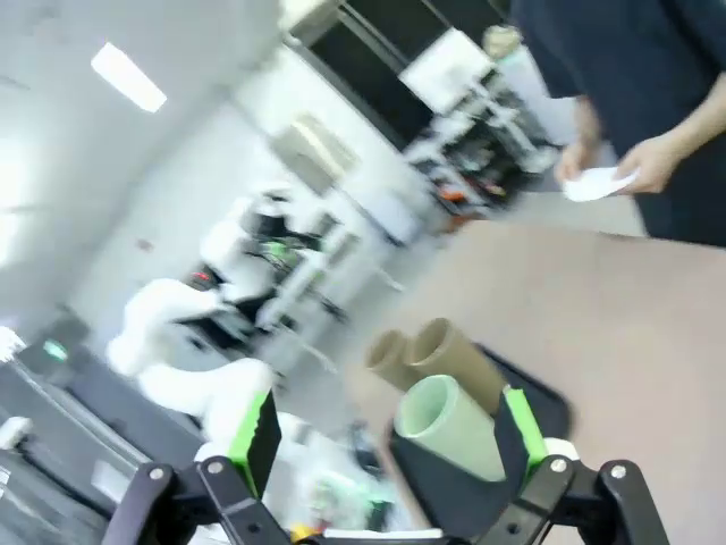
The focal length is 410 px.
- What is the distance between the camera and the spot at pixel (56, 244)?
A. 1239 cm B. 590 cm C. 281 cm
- C
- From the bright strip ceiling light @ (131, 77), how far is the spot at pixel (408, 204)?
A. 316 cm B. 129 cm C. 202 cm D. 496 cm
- A
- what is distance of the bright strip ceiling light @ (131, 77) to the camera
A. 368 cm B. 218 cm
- B
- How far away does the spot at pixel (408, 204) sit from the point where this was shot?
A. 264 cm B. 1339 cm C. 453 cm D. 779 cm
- C
